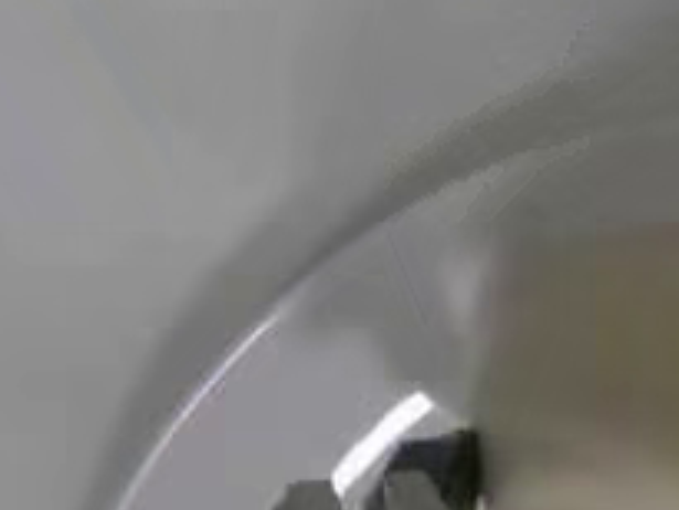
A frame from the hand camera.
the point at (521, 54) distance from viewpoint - 0.253 meters.
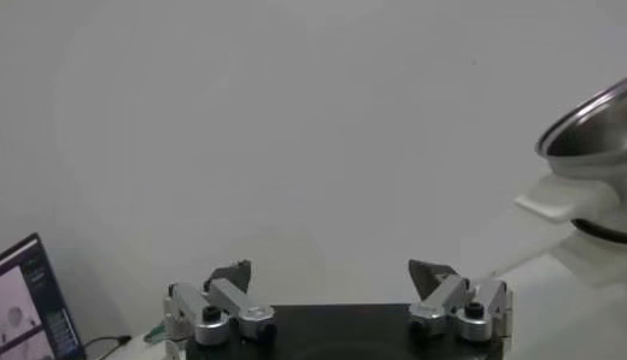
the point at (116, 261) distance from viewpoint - 0.777 meters.
